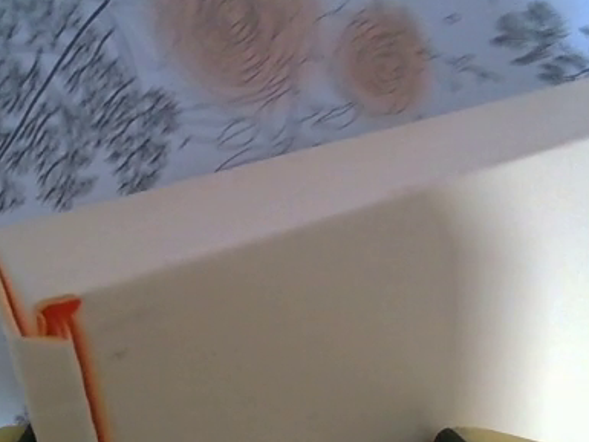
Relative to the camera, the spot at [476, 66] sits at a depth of 6.9 inches.
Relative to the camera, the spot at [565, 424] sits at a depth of 4.5 inches.
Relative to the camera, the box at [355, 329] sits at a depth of 3.2 inches.
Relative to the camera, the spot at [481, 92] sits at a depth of 6.9 inches.
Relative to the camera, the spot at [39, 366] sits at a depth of 2.3 inches.
